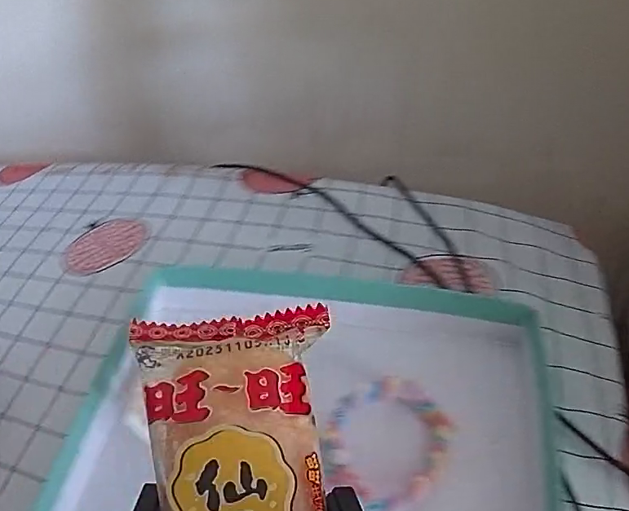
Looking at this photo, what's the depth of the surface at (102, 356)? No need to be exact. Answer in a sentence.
Measured from the camera, the surface at (102, 356) is 28 cm away.
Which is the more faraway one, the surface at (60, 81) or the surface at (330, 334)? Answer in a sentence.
Of the surface at (60, 81) and the surface at (330, 334), the more remote from the camera is the surface at (60, 81).
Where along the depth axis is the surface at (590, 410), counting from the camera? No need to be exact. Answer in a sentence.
By my estimate, the surface at (590, 410) is 25 cm from the camera.
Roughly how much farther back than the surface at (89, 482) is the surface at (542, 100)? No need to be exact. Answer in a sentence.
The surface at (542, 100) sits deeper in the scene than the surface at (89, 482), by 19 cm.
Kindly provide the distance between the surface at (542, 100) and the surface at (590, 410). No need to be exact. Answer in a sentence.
The surface at (542, 100) and the surface at (590, 410) sit about 27 cm from each other.
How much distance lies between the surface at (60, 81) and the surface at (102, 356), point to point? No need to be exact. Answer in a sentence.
Measured point to point, the surface at (60, 81) and the surface at (102, 356) are 37 cm apart.
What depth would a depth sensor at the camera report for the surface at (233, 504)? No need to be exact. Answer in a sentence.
The distance from the camera to the surface at (233, 504) is 9 cm.
